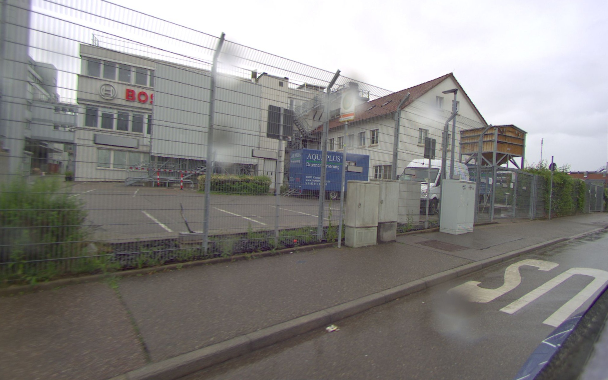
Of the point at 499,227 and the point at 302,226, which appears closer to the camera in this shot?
the point at 302,226

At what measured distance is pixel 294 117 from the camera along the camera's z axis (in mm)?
6153

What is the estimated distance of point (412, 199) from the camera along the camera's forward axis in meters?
9.55

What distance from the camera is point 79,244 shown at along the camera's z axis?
14.6 ft

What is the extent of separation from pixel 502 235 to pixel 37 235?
1057 centimetres

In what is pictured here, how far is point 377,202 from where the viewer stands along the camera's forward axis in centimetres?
711

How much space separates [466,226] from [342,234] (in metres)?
4.94

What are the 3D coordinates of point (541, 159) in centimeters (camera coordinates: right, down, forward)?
(1493, -160, 1939)

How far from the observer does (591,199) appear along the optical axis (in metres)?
22.5

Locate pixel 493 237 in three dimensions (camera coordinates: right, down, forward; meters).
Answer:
(5.38, 1.36, 8.75)

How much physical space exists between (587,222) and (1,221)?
803 inches

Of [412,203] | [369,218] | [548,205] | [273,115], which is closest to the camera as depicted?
[273,115]

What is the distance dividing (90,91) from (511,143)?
21.8 metres

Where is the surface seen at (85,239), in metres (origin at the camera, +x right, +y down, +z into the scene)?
(-3.22, 0.78, 4.73)

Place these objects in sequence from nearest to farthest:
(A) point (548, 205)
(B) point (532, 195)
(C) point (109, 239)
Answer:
(C) point (109, 239) < (B) point (532, 195) < (A) point (548, 205)

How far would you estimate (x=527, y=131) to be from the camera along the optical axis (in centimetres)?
1981

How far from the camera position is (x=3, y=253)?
3.88 m

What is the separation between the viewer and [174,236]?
560 centimetres

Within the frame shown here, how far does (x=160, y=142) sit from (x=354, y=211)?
21764 mm

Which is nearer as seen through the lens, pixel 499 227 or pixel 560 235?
pixel 560 235

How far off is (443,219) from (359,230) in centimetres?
400

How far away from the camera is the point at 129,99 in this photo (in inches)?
172

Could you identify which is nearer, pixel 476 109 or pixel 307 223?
pixel 307 223
